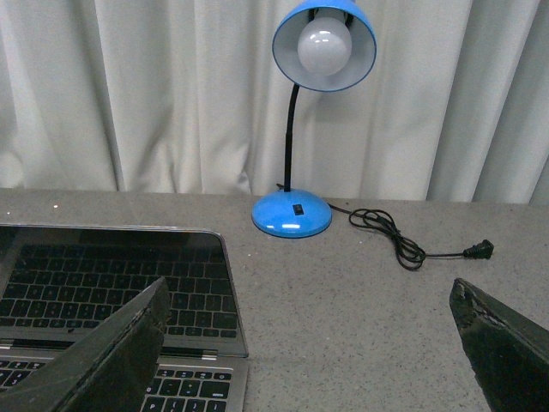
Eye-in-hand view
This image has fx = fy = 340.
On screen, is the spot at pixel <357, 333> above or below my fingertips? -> below
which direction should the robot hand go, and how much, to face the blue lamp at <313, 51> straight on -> 33 millimetres to the right, 34 millimetres up
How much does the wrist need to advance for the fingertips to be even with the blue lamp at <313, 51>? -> ~330 millimetres
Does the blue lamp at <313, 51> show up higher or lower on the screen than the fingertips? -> higher
